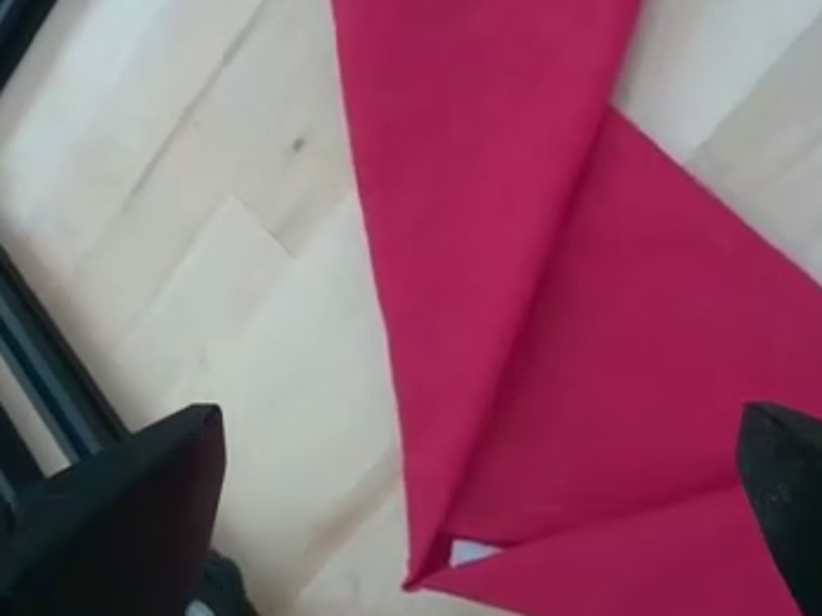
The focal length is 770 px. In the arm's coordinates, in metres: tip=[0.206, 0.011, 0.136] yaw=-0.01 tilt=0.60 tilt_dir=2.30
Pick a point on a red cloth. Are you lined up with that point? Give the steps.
Red cloth: at (602, 280)
Where the gripper would land if it went straight down: (647, 403)
Gap right in the image: about -0.012 m
Gap up in the image: about 0.039 m
Image right, in the arm's axes = (cos(yaw), sin(yaw)) = (cos(-0.01), sin(-0.01)) = (1.000, -0.010)
Image up, in the arm's axes = (-sin(yaw), cos(yaw)) = (0.010, 1.000)
Move = gap right * image right + gap up * image up = -0.012 * (1.000, -0.010) + 0.039 * (0.010, 1.000) = (-0.012, 0.039) m
Goal = tip + move = (0.206, 0.011) + (-0.012, 0.039) = (0.194, 0.050) m
Length of the move = sqrt((-0.012)^2 + 0.039^2) = 0.041 m
Lined up (within 0.02 m)? 0.041 >= 0.02, so no
